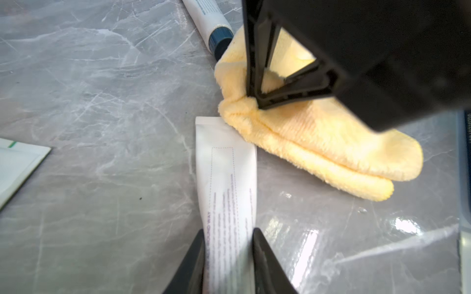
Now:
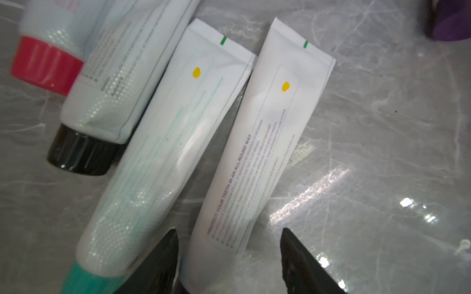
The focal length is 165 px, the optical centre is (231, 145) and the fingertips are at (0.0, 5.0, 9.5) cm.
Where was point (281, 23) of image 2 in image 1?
out of view
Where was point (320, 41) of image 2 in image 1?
[39, 136]
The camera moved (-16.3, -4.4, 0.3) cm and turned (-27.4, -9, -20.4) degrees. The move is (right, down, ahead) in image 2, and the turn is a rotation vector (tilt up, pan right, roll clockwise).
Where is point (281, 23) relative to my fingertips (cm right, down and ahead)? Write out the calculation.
Same point in image 1: out of view, so can't triangulate
Depth: about 10.9 cm
Right of the camera: about 3.3 cm
Down from the camera: about -7.6 cm
Offset = (right, down, depth) - fingertips = (3.3, -7.6, 10.9) - (0.0, 5.0, 9.5) = (3.3, -12.6, 1.4) cm
Would the fingertips close on that exact spot? no
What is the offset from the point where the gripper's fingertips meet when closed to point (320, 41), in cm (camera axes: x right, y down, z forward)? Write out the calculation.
Same point in image 1: (39, 136)
Lens distortion: small
Without the rotation = (39, 136) rotated by (27.4, 9, 20.4) degrees = (83, -15)
Shift in x = 83 - 320 = -237 px
Pixels from centre = 83 - 231 = -148 px
Depth = (focal length * move right - pixels from centre * move ahead) / shift = (165 * (-16.3) - (-148) * 0.3) / (-237) = (-2689.5 - (-44.4)) / (-237) = -2645.1 / (-237) = 11.2 cm
Right of the camera: about 6.1 cm
Down from the camera: about -6.6 cm
Offset = (right, down, depth) - fingertips = (6.1, -6.6, 11.2) - (0.0, 5.0, 9.5) = (6.1, -11.6, 1.7) cm
Would the fingertips close on that exact spot? no
